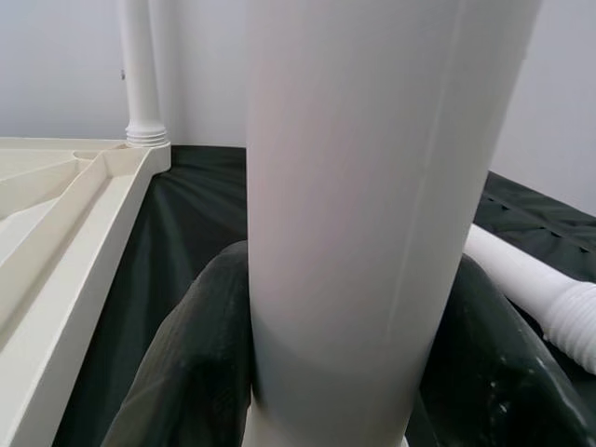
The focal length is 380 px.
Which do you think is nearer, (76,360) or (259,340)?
(259,340)

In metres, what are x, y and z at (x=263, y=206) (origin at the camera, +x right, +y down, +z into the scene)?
(-0.005, -0.002, 0.058)

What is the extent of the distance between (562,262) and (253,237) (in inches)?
16.40

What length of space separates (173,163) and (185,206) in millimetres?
167

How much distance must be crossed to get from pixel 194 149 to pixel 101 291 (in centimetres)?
37.7

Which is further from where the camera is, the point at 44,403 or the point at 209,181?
the point at 209,181

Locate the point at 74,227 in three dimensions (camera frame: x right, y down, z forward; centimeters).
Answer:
(-19.9, 0.8, 33.8)

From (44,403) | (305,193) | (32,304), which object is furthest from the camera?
(32,304)

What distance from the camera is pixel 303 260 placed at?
0.056 m

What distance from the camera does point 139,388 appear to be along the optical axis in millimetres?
56

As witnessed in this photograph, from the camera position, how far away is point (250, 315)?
0.067 metres

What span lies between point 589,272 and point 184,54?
0.546 metres

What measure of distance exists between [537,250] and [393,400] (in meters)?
0.406

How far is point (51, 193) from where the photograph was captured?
0.407 metres

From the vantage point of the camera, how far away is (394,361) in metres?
0.061

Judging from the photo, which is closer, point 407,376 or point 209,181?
point 407,376

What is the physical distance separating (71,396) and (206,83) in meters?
0.464

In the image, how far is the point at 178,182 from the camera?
48.9cm

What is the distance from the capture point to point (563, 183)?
76.3 centimetres

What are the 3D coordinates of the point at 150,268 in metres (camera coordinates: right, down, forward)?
(-0.110, 0.038, 0.286)

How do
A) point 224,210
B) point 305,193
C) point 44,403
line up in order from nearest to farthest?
point 305,193 < point 44,403 < point 224,210

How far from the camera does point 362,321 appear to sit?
0.187 ft

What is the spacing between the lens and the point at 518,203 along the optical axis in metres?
0.543
